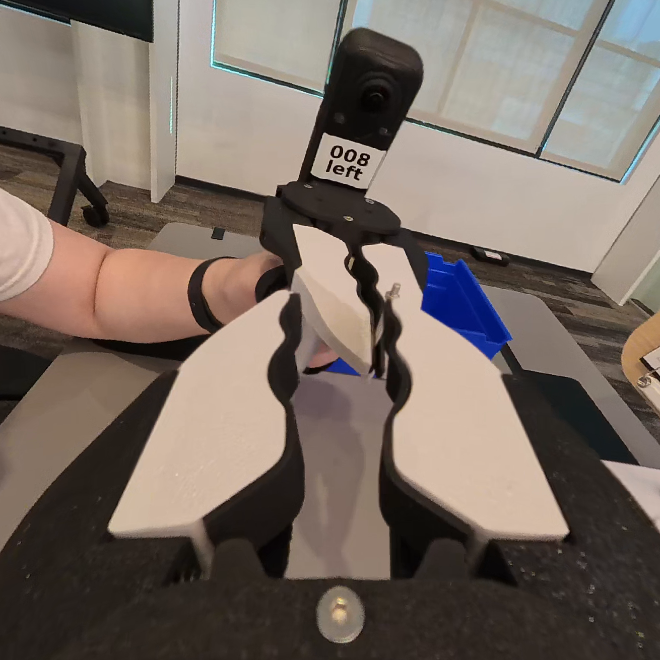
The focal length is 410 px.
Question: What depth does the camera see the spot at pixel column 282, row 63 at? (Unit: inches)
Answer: 100in

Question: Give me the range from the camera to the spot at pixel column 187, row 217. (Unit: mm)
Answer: 2486mm

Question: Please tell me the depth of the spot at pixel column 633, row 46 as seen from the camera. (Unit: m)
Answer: 2.52m

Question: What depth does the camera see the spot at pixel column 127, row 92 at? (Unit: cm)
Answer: 234cm

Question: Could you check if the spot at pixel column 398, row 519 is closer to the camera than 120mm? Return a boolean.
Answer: True

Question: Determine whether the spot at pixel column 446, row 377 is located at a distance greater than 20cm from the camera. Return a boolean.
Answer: False

